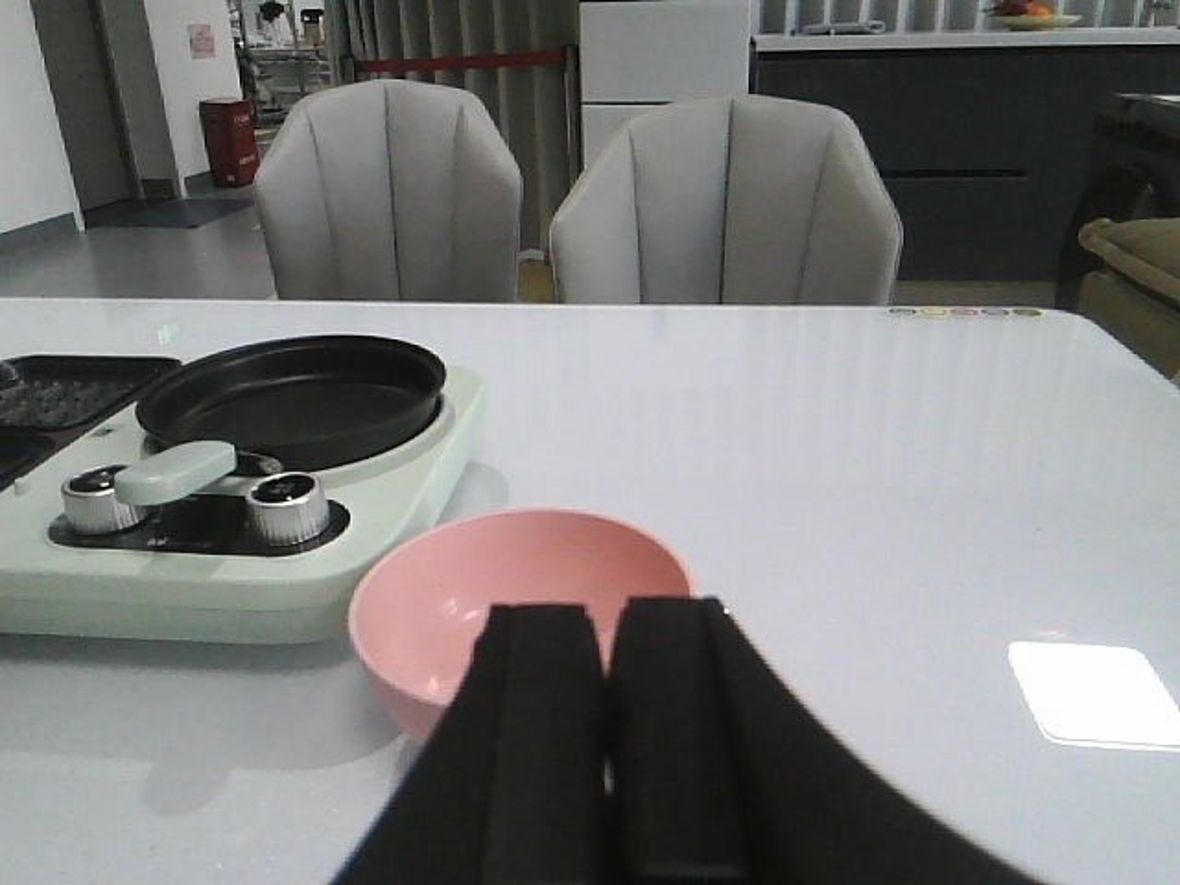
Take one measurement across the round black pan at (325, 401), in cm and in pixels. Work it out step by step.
Actual span: about 16.1 cm
Edges: (137, 406), (439, 400)
Span in the image = sqrt((439 - 137)^2 + (406 - 400)^2) = 302 px
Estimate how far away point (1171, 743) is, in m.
0.351
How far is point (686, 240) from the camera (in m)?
1.330
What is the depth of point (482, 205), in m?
1.704
